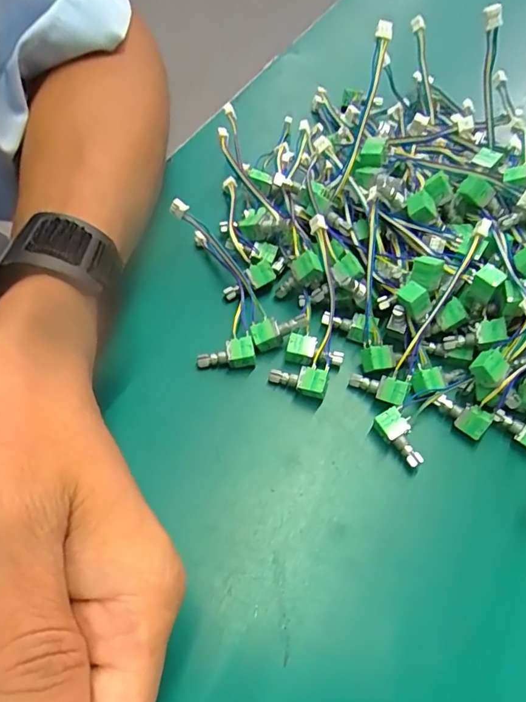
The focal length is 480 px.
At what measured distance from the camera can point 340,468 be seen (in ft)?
0.704

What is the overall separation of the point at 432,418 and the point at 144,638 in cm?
16.6

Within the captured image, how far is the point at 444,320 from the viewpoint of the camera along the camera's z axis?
0.241 metres

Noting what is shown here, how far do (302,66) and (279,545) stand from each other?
36.1cm

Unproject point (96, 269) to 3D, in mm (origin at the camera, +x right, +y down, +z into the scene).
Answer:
(-61, -29, 187)

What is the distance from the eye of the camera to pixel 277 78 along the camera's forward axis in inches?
15.70

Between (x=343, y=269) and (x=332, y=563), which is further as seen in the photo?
(x=343, y=269)

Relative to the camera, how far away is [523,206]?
0.788 ft

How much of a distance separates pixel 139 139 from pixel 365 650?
256mm

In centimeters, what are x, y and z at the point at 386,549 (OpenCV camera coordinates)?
(5.2, 8.4, 19.3)

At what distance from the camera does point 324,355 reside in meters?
0.243

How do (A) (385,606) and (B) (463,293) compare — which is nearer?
(A) (385,606)

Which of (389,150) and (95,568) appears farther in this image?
(389,150)

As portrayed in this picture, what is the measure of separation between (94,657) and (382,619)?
11.1 cm

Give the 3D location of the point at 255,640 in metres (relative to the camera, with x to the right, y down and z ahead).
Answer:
(-0.003, 0.112, 0.174)

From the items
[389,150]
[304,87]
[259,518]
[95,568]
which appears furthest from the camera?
[304,87]

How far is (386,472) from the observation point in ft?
0.711

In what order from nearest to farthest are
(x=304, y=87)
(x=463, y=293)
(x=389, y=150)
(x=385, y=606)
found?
(x=385, y=606) < (x=463, y=293) < (x=389, y=150) < (x=304, y=87)

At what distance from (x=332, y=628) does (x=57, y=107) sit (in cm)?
27.4

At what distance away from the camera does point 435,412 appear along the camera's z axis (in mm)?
231

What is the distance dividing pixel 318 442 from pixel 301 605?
0.072 m

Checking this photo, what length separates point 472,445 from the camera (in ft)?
0.730

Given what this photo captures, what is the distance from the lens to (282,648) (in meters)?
0.172
